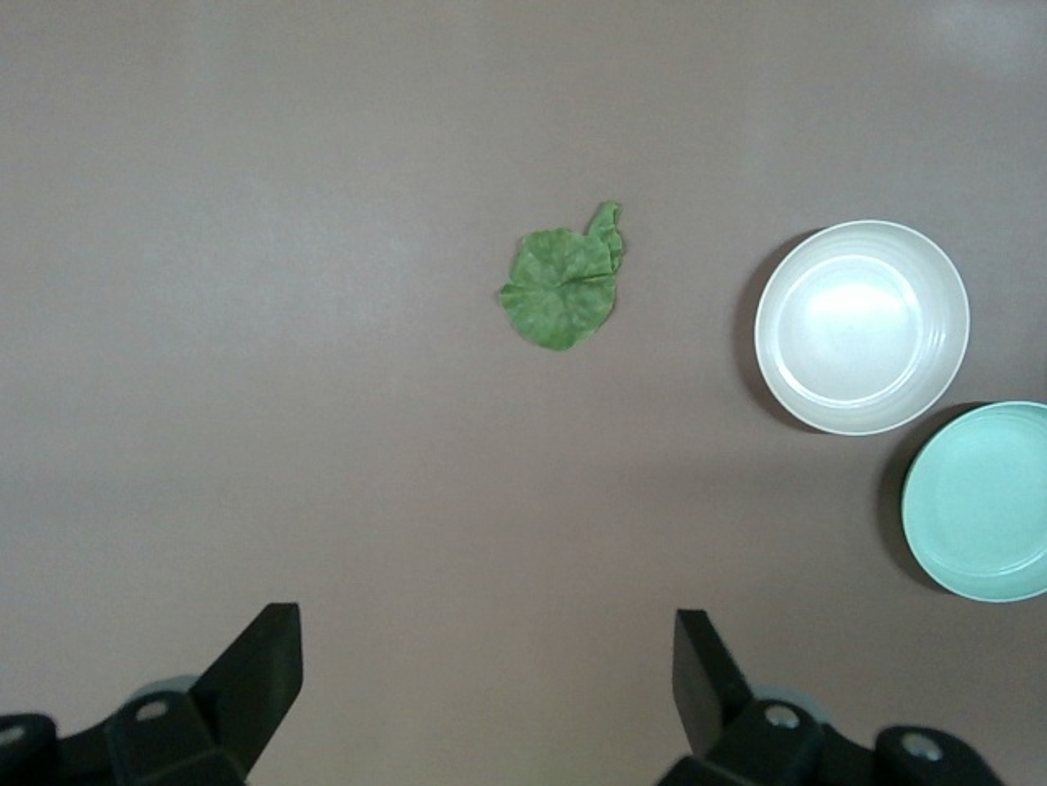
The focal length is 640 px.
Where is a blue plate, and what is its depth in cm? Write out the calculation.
Location: (975, 483)
Edge pixels: (974, 410), (974, 598)
Apparent size = 598 - 410 = 188 px
True size ≈ 18.6 cm
Distance = focal length · true size / apparent size = 640 · 18.6 / 188 = 63.3 cm
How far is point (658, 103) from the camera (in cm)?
58.4
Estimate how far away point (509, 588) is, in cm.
64.3
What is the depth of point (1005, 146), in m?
0.584
